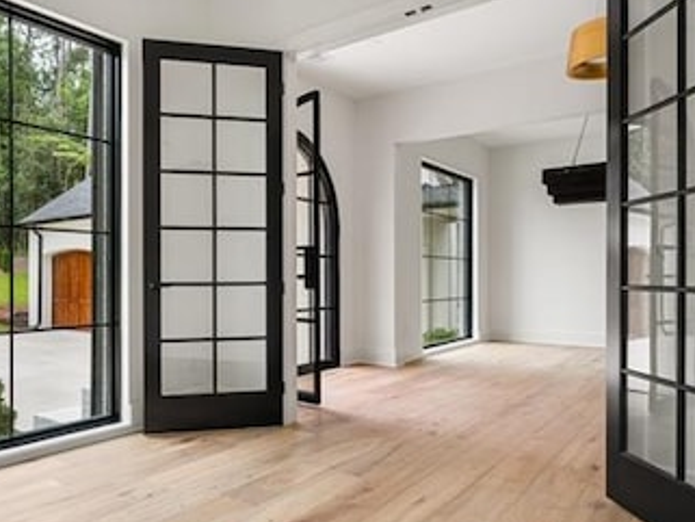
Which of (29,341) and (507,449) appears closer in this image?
(29,341)

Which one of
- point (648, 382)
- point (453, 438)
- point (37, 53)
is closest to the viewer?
point (648, 382)

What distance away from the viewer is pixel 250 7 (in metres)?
3.91

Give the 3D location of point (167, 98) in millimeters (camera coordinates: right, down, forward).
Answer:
(-1125, -1006, 3531)

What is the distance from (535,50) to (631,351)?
163 inches

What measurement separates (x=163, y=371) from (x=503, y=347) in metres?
5.96

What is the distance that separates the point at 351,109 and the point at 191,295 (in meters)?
3.96

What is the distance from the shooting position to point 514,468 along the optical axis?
3.09m

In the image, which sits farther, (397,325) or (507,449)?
(397,325)

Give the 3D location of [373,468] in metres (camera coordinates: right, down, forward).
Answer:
(0.10, 1.02, 2.93)

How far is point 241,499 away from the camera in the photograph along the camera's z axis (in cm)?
239

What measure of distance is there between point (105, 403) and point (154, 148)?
159cm

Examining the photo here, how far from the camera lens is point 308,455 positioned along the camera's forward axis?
3.08 metres

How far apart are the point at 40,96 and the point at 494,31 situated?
151 inches

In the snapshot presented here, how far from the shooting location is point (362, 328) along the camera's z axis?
661cm

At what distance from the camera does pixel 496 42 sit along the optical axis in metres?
5.68

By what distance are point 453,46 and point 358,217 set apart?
1.95m

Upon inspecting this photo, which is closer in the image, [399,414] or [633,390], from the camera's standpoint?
[633,390]

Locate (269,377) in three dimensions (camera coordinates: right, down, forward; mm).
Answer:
(-517, 752, 3713)

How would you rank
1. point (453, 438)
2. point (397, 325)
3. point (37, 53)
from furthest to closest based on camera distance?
point (397, 325) > point (453, 438) > point (37, 53)

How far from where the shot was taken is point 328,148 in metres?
6.41

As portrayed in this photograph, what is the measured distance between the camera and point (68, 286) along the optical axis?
318 centimetres

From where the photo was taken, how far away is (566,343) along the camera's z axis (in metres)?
8.89
